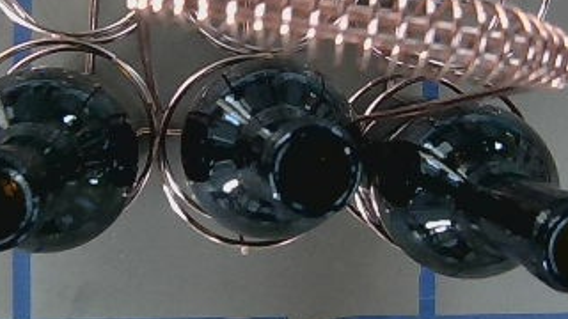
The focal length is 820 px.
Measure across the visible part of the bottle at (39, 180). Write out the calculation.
Real size ≈ 6.7 cm
Endpoints: (39, 68), (39, 250)
Apparent size = 250 − 68 = 182 px
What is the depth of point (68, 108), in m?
0.29
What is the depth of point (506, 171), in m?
0.29
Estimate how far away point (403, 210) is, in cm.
32.8
